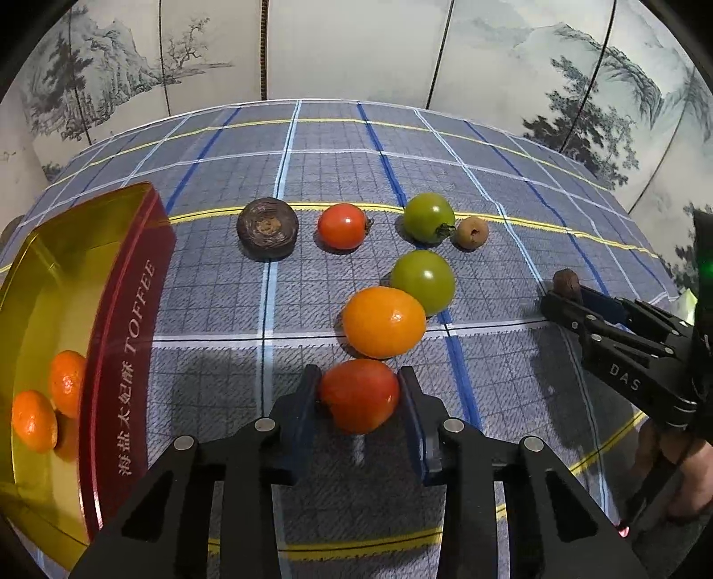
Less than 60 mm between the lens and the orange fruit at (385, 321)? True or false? False
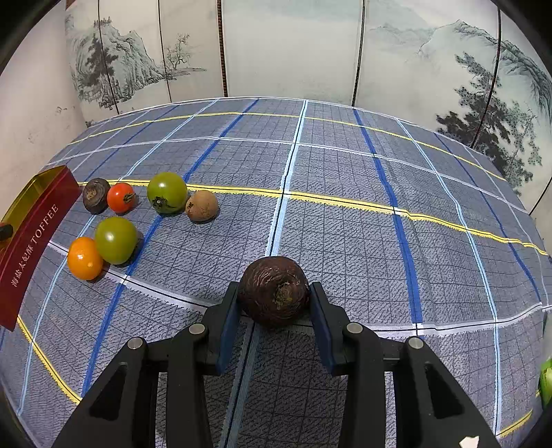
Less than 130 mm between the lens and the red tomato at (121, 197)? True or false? False
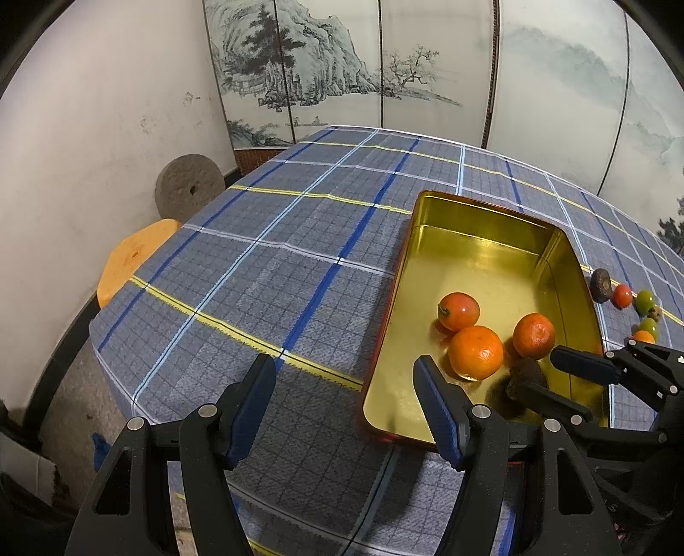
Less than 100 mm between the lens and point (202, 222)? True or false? False
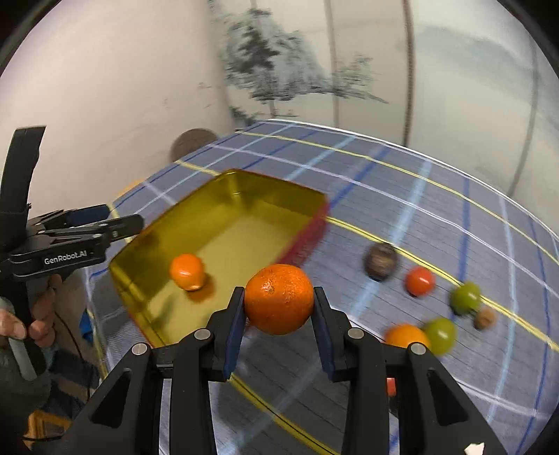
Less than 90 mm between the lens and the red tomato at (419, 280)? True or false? False
